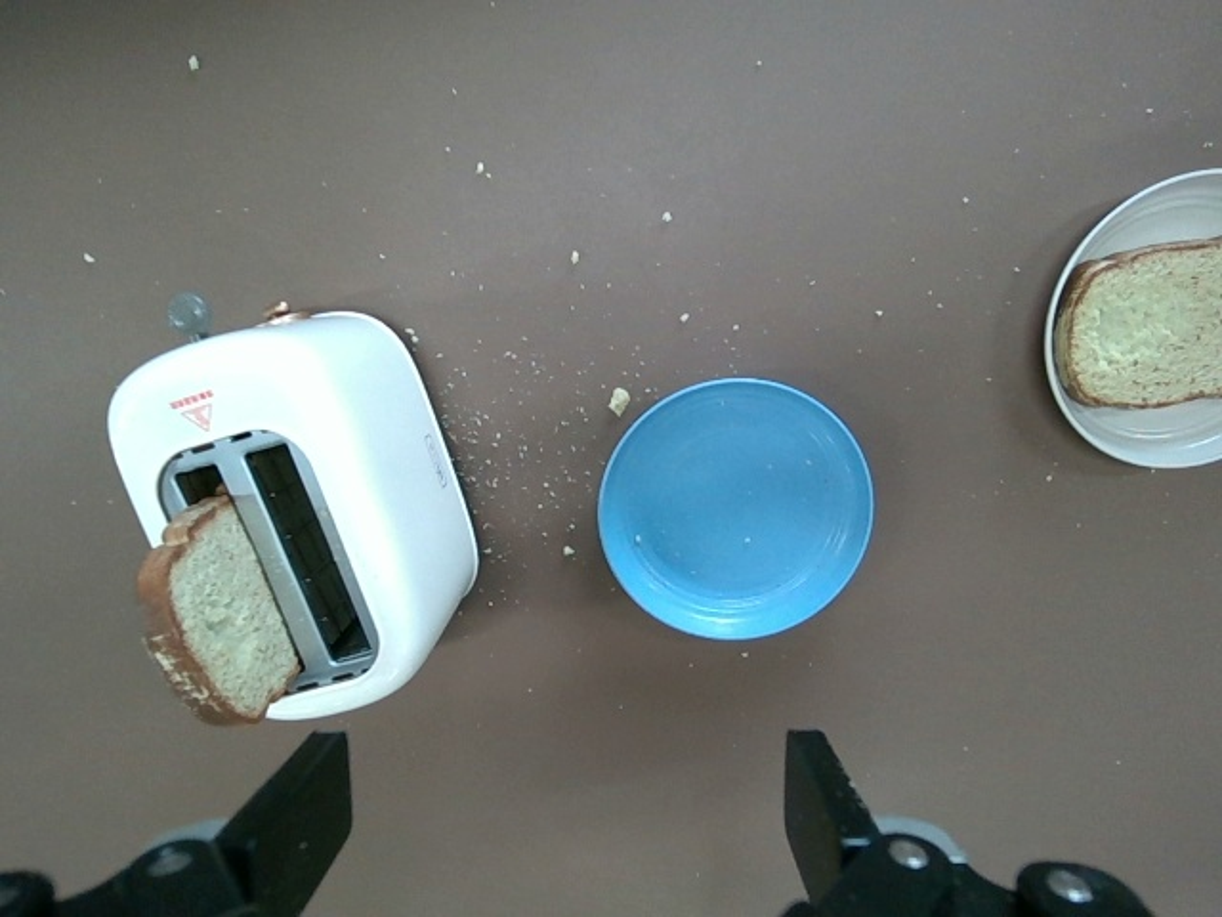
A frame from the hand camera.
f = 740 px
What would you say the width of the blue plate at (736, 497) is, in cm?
I'd put it at 19.7 cm.

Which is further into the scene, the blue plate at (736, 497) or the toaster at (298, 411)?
My answer is the blue plate.

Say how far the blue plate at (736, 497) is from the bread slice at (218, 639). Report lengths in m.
I'd say 0.345 m.

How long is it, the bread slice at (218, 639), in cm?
My estimate is 10.5 cm.

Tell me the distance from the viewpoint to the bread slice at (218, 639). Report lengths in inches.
Looks like 14.2 in.

